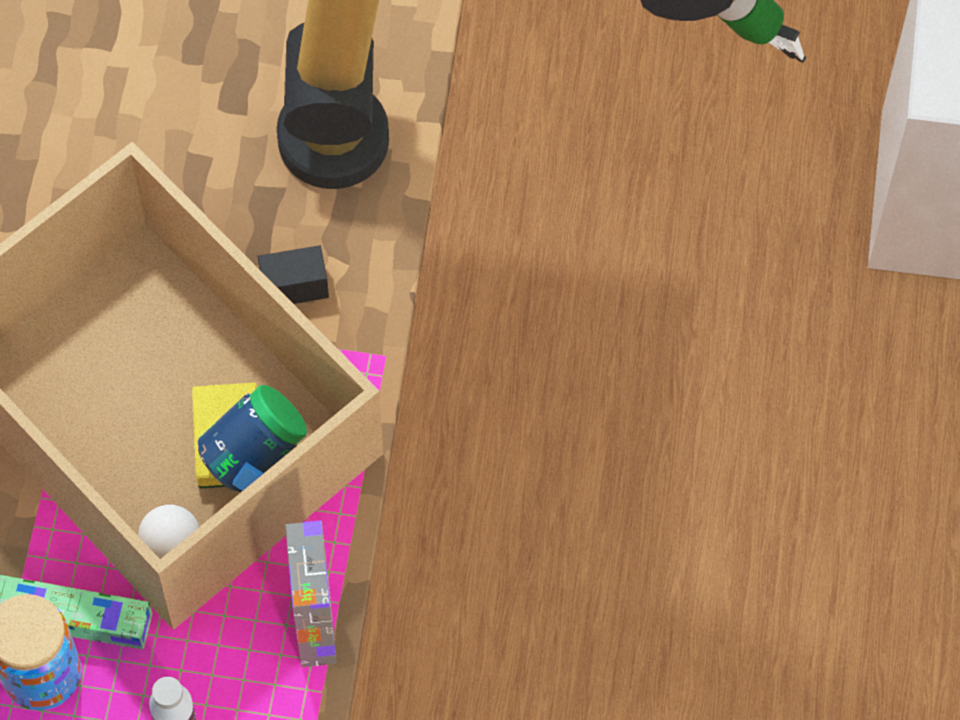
(1) What distance separates the jar at (x=37, y=653) from the camera?
A) 11.6m
B) 6.0m
C) 3.1m
D) 22.3m
Solution: C
(2) So which is further, pixel (x=718, y=454) or the bottle at (x=171, y=701)?
A) pixel (x=718, y=454)
B) the bottle at (x=171, y=701)
Solution: A
(3) What's the z-distance of pixel (x=948, y=94) from the camera?
A) 7.7m
B) 14.8m
C) 4.0m
Solution: C
(4) Distance from the jar at (x=37, y=653) to the box at (x=297, y=273)?
A) 0.9m
B) 1.4m
C) 0.5m
D) 2.3m
Solution: C
(5) For the log: distance between pixel (x=149, y=254) and the bottle at (x=171, y=701)?
A) 0.6m
B) 5.7m
C) 1.2m
D) 2.7m
Solution: A
(6) Estimate the distance between the camera and the box at (x=297, y=273).
A) 6.6m
B) 24.7m
C) 3.4m
D) 12.8m
Solution: C
(7) Let me know the depth of pixel (x=207, y=345).
A) 1.6m
B) 0.4m
C) 3.4m
D) 0.8m
Solution: C
(8) distance camera pixel (x=25, y=262)
A) 3.3m
B) 1.8m
Solution: A
